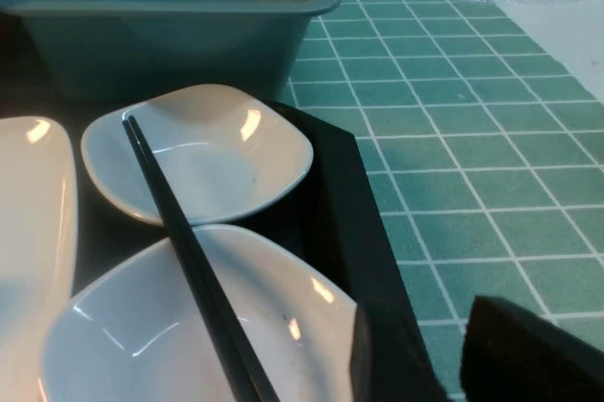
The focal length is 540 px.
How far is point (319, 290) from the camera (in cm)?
24.3
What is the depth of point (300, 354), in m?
0.24
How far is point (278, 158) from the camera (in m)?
0.33
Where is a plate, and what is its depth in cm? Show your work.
Location: (232, 151)
Edges: (98, 189), (292, 126)
Size in the image = sqrt((292 - 98)^2 + (189 - 126)^2) = 204 px
Physical size ≈ 12.3 cm
Depth = focal length * physical size / size in the image = 540 * 12.3 / 204 = 32.6 cm
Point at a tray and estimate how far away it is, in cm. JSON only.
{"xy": [321, 222], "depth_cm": 27.7}
